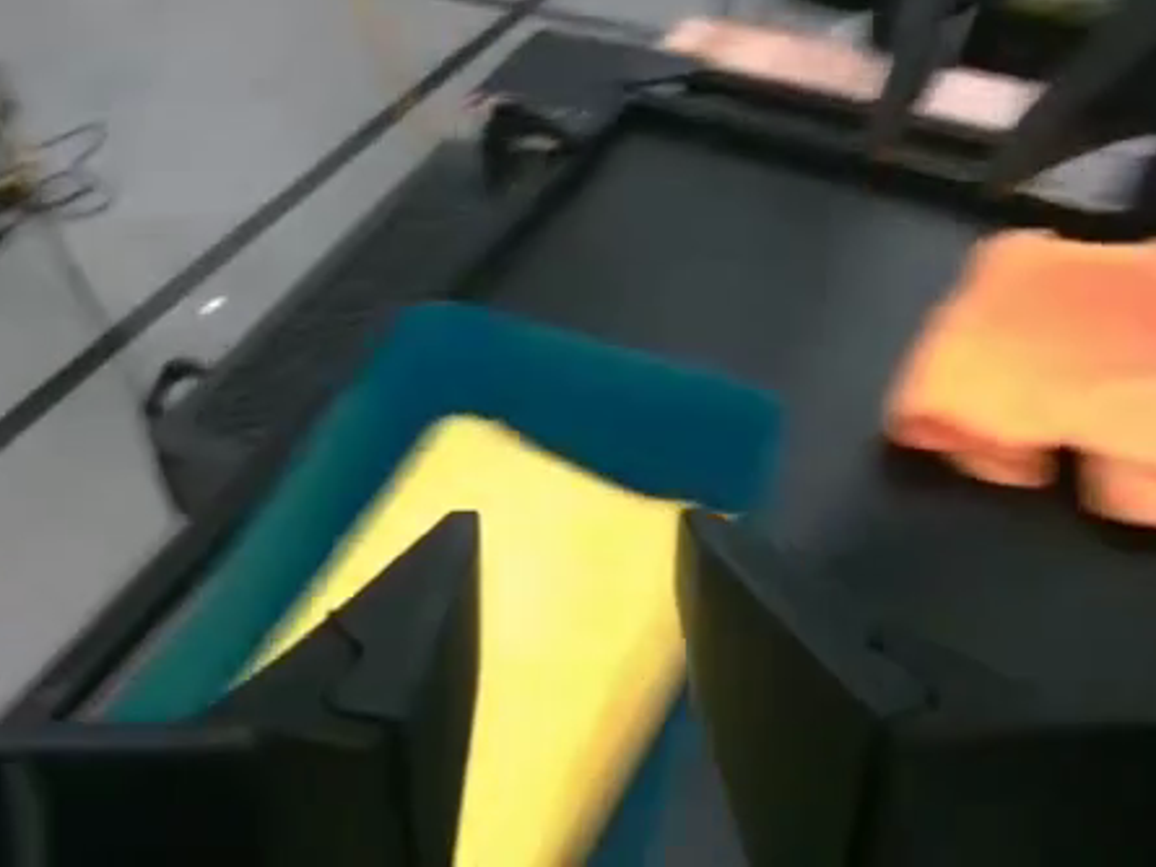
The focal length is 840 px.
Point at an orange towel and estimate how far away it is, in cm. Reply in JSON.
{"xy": [1136, 356], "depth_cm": 40.2}
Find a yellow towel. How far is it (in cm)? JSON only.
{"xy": [583, 642], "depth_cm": 35.3}
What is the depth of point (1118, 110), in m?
0.244
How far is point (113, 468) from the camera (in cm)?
159.0
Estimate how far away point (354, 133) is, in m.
2.266
